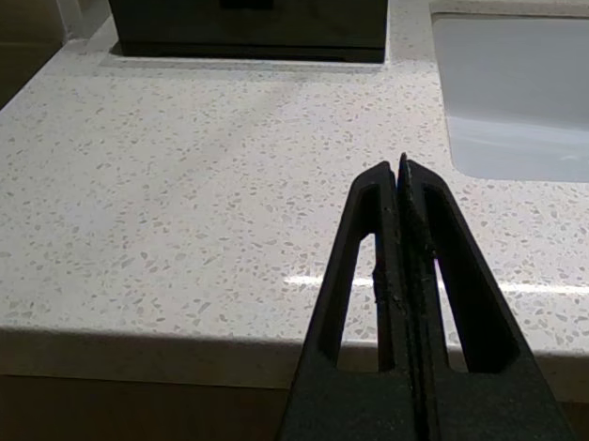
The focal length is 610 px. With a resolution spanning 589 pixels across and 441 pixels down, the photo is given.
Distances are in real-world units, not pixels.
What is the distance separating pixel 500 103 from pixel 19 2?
479mm

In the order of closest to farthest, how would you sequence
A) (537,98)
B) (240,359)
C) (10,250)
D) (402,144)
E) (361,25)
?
(240,359) → (10,250) → (402,144) → (361,25) → (537,98)

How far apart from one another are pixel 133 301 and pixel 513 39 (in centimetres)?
48.6

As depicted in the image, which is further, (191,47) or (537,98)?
(537,98)

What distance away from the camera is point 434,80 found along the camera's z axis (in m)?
0.480

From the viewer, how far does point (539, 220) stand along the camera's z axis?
34.2cm

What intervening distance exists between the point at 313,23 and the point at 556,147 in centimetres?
31.6

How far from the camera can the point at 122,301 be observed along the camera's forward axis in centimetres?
30.8

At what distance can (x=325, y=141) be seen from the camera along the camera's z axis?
1.357ft

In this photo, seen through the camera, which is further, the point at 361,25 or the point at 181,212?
the point at 361,25

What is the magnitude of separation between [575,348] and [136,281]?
216 millimetres

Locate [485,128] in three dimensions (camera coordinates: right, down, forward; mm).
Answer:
(210, -101, 654)

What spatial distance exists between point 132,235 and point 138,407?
96 millimetres

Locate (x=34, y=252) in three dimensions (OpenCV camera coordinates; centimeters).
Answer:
(-13.8, 1.7, 34.0)

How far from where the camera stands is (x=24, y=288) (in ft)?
1.047

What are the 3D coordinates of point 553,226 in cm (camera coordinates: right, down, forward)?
(14.8, 0.4, 33.7)

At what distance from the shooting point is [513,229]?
1.105ft

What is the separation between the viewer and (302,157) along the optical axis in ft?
1.313

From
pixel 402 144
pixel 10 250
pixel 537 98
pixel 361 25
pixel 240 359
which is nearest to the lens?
pixel 240 359

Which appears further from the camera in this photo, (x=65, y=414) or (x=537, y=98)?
(x=537, y=98)

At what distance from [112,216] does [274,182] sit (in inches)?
3.79

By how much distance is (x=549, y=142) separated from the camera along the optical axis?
0.646 metres

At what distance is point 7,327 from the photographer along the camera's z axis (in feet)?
0.986
